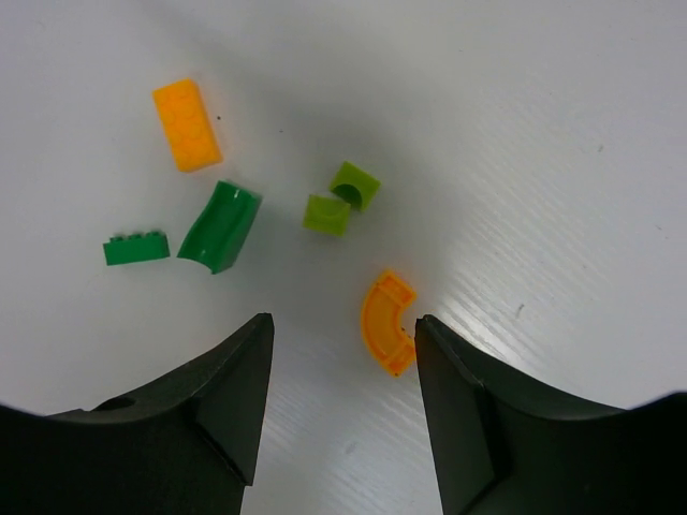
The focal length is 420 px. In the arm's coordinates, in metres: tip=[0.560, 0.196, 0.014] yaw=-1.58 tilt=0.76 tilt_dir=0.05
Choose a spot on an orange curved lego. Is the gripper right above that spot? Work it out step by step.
Orange curved lego: at (390, 295)
Where the gripper would land: (347, 307)
Gap right in the image ≈ 0.018 m
Gap up in the image ≈ 0.006 m
Image right, in the arm's axes = (cos(yaw), sin(yaw)) = (cos(-1.58), sin(-1.58)) = (-0.009, -1.000)
Image up, in the arm's axes = (-sin(yaw), cos(yaw)) = (1.000, -0.009)
Move = gap right × image right + gap up × image up = 0.018 × (-0.009, -1.000) + 0.006 × (1.000, -0.009) = (0.006, -0.018) m
Target = tip + move = (0.560, 0.196) + (0.006, -0.018) = (0.566, 0.178) m
Distance to move = √(0.006² + (-0.018)²) = 0.019 m
Lined up (within 0.02 m)? 0.019 < 0.02, so yes
